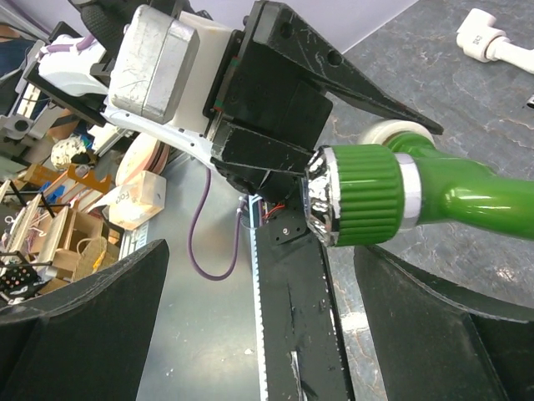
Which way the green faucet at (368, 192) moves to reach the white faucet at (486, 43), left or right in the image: right.
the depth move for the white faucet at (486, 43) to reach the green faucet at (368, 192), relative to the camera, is closer
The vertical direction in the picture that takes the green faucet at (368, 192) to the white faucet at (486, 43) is up.
